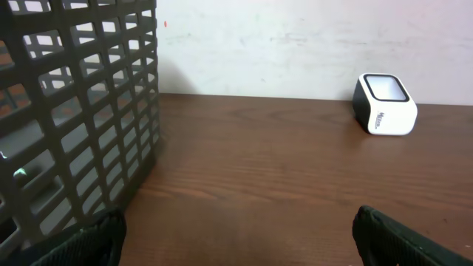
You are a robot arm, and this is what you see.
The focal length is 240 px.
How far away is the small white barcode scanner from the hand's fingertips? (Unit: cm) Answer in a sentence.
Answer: The gap is 44.2 cm.
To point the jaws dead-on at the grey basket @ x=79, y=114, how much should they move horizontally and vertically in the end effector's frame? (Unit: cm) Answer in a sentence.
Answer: I'd say 12.3 cm to the left and 0.4 cm up.
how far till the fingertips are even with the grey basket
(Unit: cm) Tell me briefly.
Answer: Roughly 10.2 cm.
